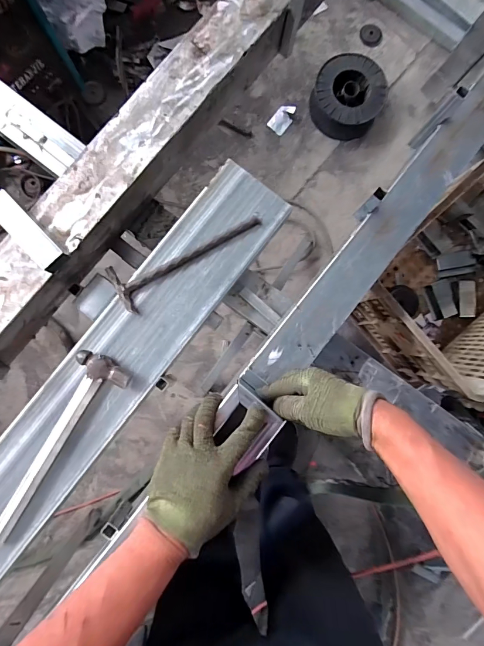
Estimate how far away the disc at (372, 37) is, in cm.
135.6
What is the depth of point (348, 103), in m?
1.240
